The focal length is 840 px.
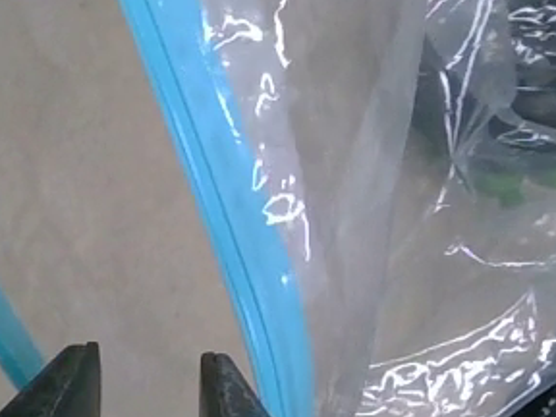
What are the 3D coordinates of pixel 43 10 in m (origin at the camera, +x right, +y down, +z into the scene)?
(-0.059, -0.049, 0.203)

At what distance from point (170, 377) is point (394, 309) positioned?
9.2cm

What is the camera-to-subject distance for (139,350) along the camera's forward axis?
222mm

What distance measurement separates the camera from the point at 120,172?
0.717 ft

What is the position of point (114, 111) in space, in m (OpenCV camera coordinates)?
(-0.043, -0.026, 0.218)

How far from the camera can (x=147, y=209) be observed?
22.4 cm

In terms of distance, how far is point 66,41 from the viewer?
20.8 cm

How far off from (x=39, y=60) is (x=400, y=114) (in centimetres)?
12.4

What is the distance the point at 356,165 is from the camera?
270mm

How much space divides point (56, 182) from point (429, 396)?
16.6 cm

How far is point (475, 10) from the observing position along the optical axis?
0.287m

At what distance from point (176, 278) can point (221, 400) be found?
4.70 inches

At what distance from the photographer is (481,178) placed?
0.976 ft

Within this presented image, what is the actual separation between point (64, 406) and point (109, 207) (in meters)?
0.110

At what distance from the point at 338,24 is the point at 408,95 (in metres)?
0.034

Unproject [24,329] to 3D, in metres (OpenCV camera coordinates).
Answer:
(-0.062, 0.030, 0.198)

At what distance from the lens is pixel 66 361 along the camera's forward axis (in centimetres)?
13.0

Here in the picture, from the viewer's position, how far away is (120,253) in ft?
0.716
